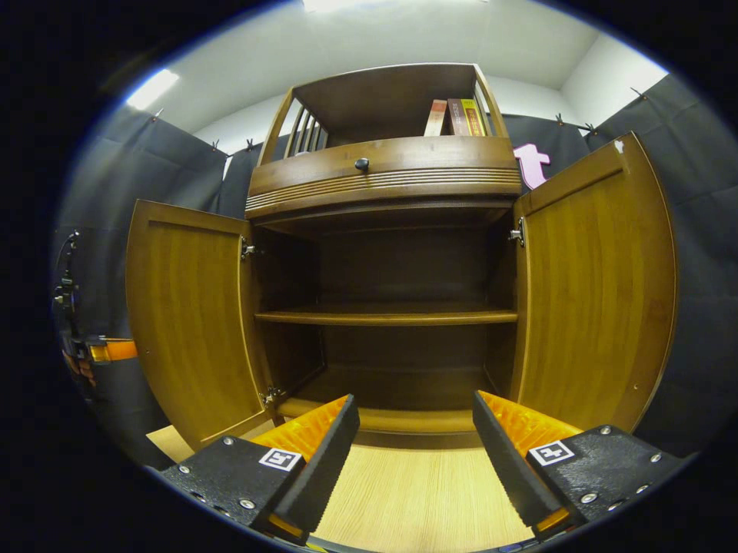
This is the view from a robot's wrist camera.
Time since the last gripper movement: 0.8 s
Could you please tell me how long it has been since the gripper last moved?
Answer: 0.8 s
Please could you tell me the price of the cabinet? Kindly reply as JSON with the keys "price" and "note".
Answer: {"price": null, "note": "The price can't be told from the photo."}
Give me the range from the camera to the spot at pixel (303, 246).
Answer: 29.2 inches from the camera.
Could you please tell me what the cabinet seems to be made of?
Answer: The cabinet seems to be made of wood.
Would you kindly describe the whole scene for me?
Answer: A brown cabinet stands with both of its doors open, showing two empty compartments split by a shelf. Above them are a drawer front and an open top section holding a few books, with dark curtains hanging behind. Two black and orange gripper fingers reach in from the bottom of the view.
